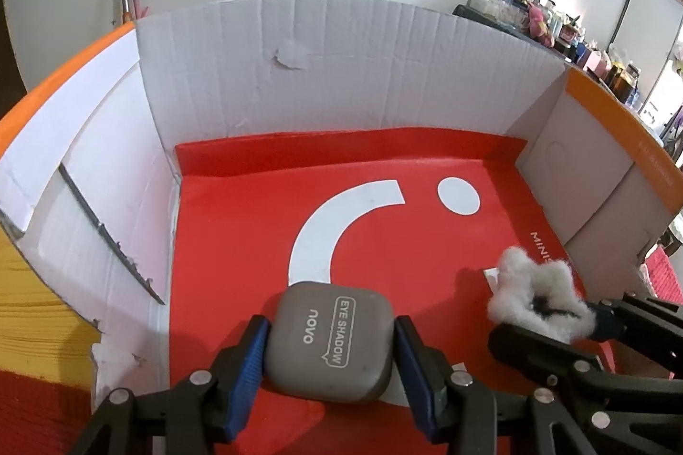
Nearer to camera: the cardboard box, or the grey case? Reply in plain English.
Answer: That would be the grey case.
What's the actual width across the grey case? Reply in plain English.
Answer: Roughly 4.7 cm.
